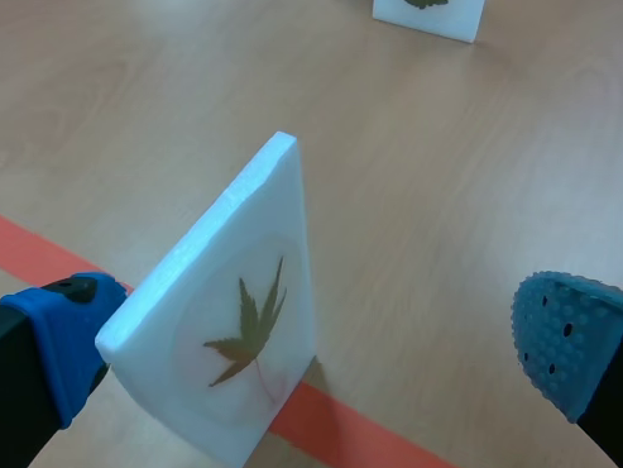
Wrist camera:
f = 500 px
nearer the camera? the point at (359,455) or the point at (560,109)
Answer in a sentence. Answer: The point at (359,455) is the nearer one.
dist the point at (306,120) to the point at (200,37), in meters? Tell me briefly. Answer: About 0.098 m.
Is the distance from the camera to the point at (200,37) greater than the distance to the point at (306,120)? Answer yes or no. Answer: yes
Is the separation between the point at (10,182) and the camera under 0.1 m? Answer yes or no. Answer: no
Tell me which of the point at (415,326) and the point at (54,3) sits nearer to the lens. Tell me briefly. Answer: The point at (415,326), it seems.
